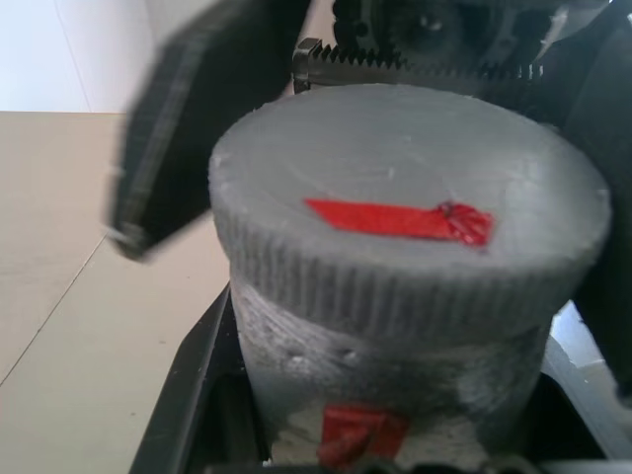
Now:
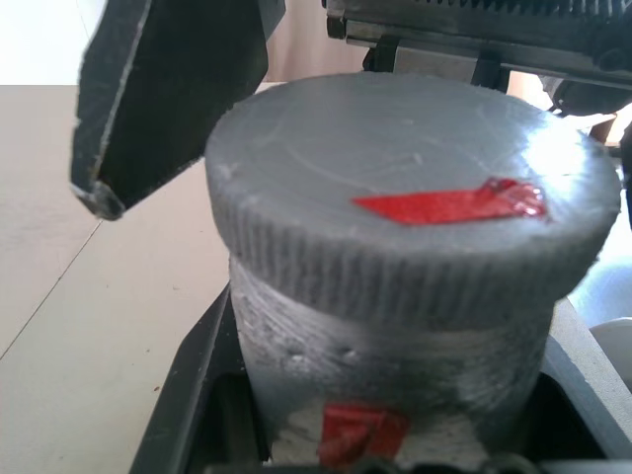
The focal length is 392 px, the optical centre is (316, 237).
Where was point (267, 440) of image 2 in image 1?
on the gripper
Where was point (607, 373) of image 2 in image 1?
hidden
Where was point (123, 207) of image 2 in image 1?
moved
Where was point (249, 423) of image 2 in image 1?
on the gripper
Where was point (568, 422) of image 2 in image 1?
on the gripper
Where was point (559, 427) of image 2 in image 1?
on the gripper
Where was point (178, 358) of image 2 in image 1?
on the gripper
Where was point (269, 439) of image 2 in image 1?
on the gripper
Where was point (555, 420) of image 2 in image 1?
on the gripper
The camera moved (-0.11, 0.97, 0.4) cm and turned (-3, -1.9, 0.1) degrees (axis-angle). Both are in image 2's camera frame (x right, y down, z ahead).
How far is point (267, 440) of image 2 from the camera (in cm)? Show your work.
Match in image 1: it moves with the camera, so can't triangulate
Estimated depth ≈ 6.4 cm
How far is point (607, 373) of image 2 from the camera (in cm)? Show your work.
Match in image 1: hidden, so can't triangulate
Estimated depth ≈ 22.6 cm
